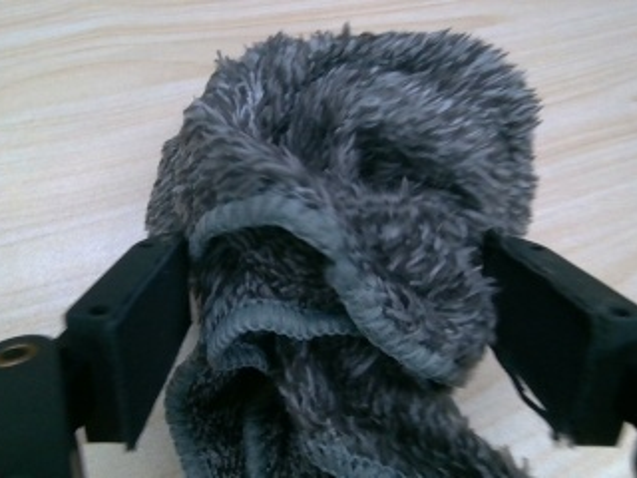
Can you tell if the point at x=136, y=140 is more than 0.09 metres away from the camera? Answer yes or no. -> Yes.
